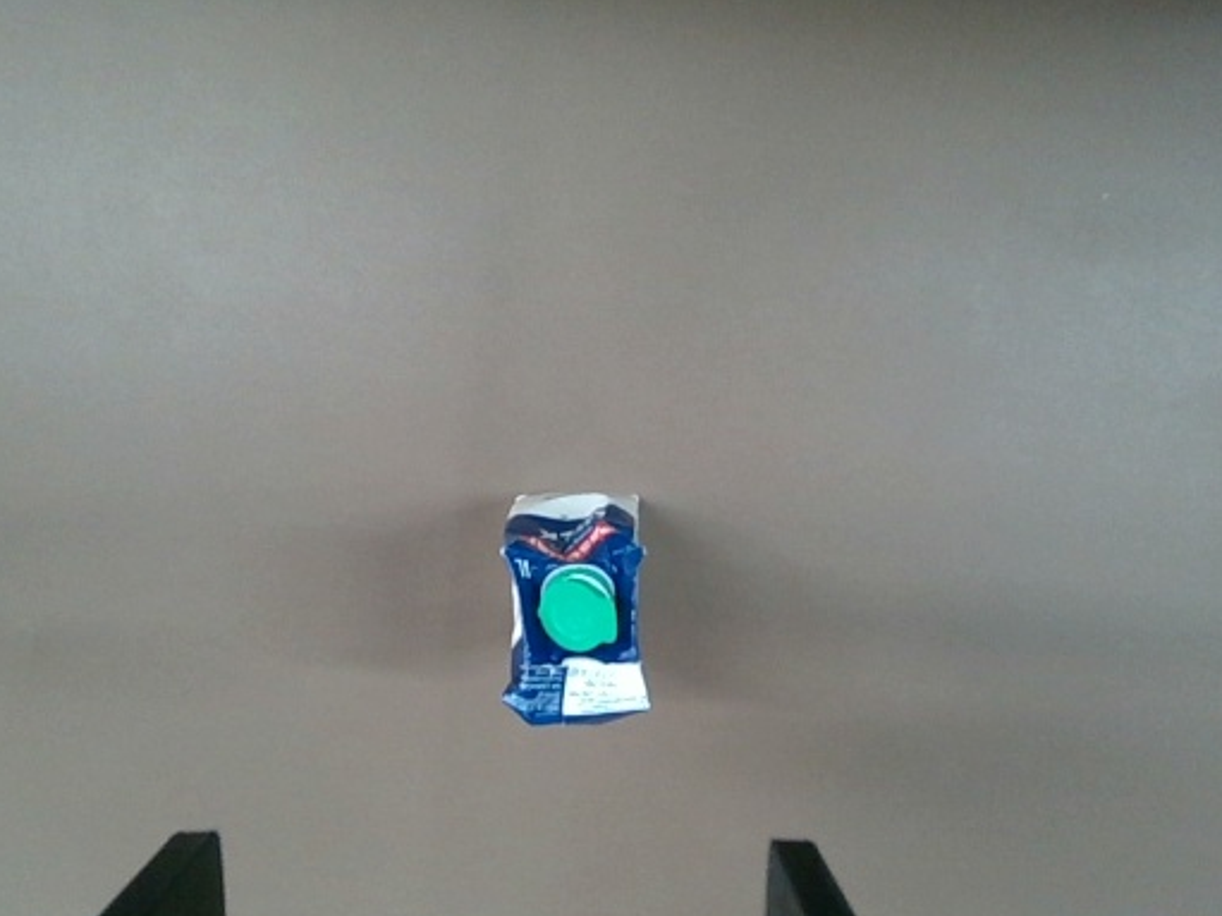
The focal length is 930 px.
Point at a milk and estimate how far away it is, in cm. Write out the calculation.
Pixel: (577, 611)
Edge pixels: (516, 609), (638, 607)
Apparent span = sqrt((638 - 516)^2 + (609 - 607)^2) = 122 px
Actual span ≈ 5.2 cm
Distance = focal length * actual span / apparent span = 930 * 5.2 / 122 = 39.6 cm
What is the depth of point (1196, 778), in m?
0.582
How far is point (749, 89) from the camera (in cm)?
52.4
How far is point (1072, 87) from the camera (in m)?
0.518
